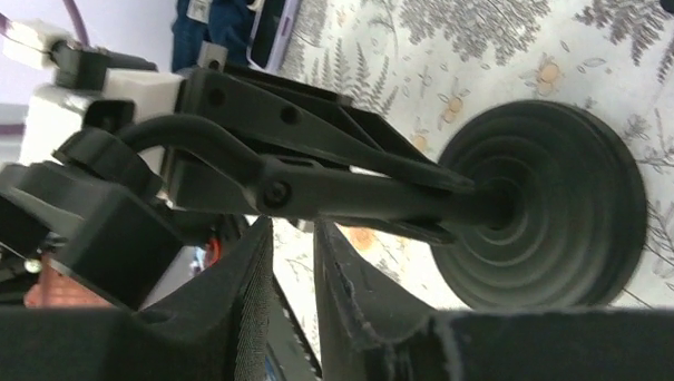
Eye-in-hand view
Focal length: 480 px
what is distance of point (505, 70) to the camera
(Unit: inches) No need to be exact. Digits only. 11
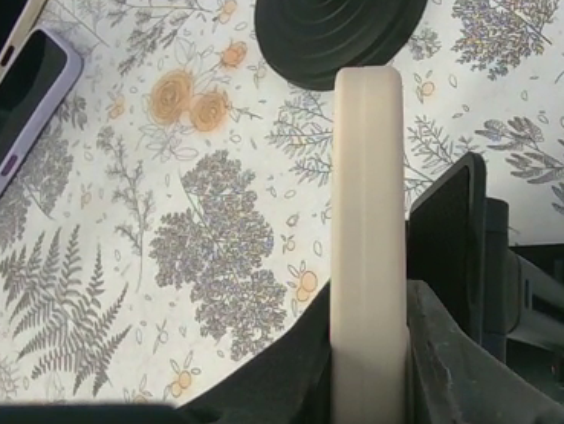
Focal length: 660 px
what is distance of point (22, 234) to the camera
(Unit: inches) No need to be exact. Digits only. 20
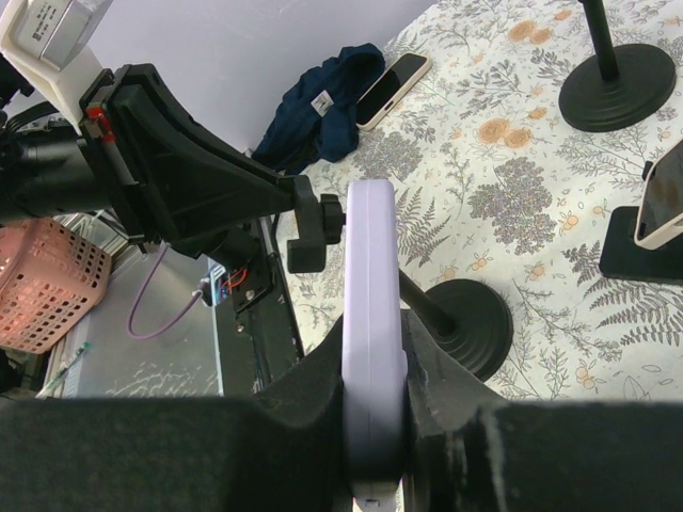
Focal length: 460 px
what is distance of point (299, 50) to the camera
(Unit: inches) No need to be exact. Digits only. 33
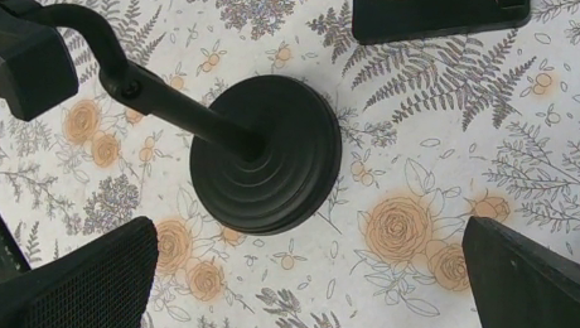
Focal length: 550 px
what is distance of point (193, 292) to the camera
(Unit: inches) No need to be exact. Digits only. 15
